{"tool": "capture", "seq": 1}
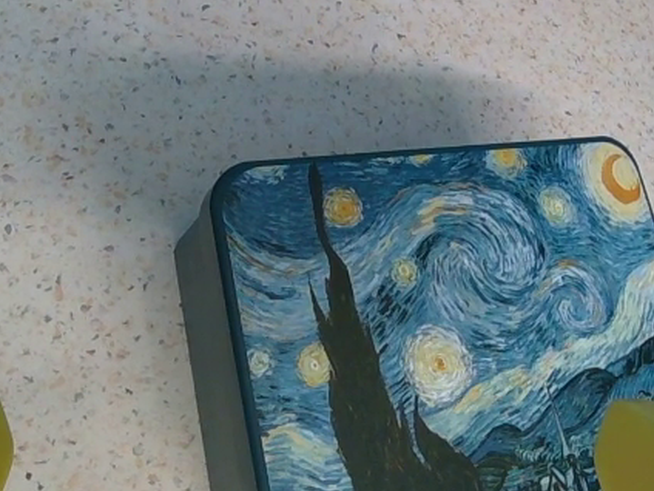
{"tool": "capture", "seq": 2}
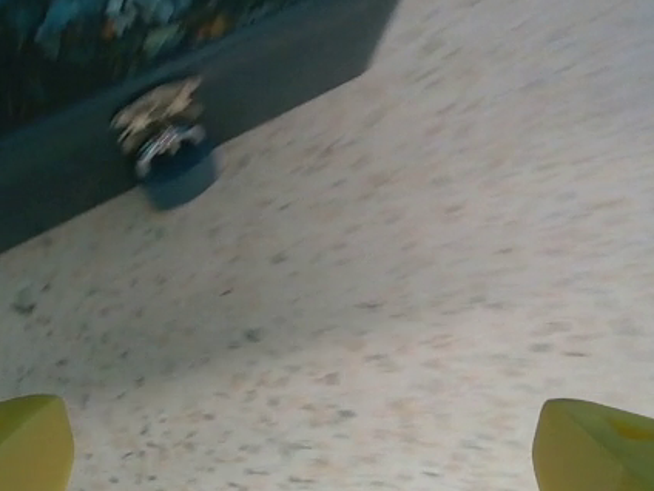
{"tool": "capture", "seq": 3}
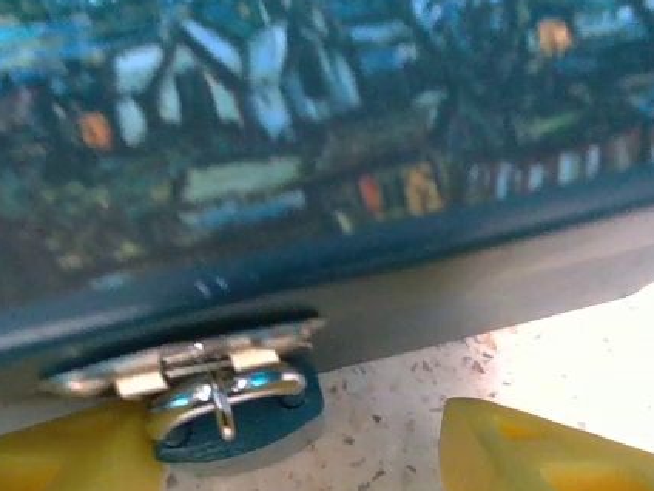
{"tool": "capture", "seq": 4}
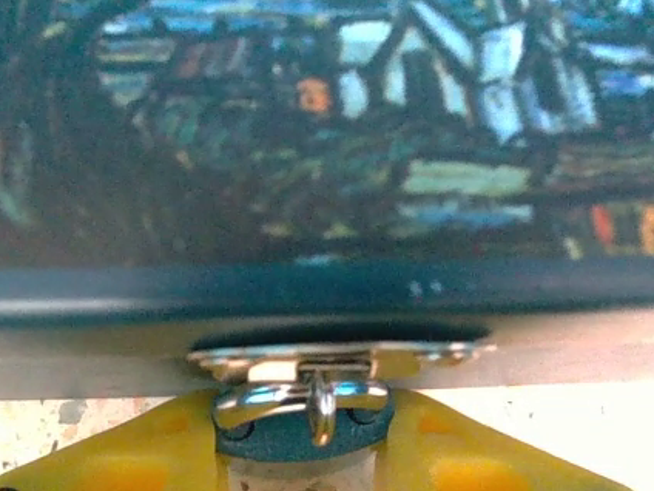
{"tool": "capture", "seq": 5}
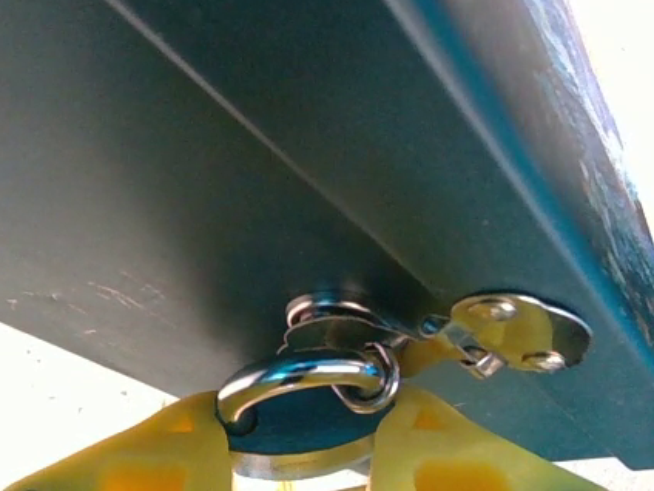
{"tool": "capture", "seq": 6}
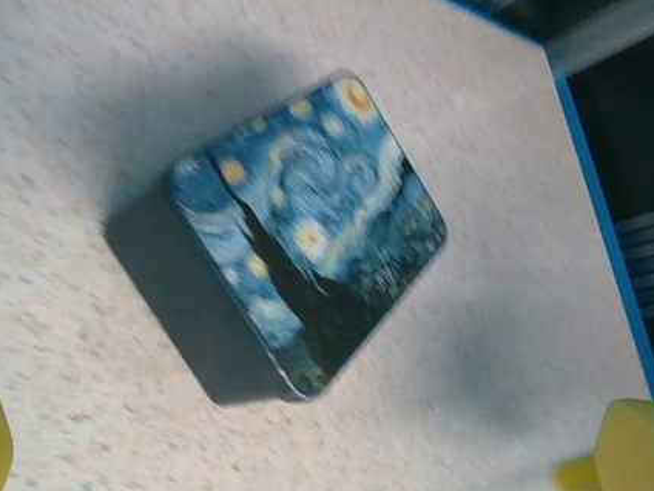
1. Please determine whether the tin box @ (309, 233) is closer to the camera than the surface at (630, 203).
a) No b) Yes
b) Yes
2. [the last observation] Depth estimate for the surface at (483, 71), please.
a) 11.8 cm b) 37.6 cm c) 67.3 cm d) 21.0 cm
c) 67.3 cm
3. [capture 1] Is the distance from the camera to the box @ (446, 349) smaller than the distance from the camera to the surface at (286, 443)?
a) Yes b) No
b) No
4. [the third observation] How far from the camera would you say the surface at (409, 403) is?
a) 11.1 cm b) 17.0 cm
a) 11.1 cm
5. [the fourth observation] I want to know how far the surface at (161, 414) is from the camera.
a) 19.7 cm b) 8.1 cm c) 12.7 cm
b) 8.1 cm
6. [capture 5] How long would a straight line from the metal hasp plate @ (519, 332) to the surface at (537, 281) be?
1.0 cm
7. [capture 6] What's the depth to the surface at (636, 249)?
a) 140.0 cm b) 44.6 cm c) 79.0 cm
c) 79.0 cm
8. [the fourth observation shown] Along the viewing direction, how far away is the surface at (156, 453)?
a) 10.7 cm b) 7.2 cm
b) 7.2 cm
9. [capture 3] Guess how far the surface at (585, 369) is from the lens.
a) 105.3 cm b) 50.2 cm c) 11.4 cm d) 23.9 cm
c) 11.4 cm
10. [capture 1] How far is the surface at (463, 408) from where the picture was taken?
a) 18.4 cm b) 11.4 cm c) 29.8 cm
a) 18.4 cm
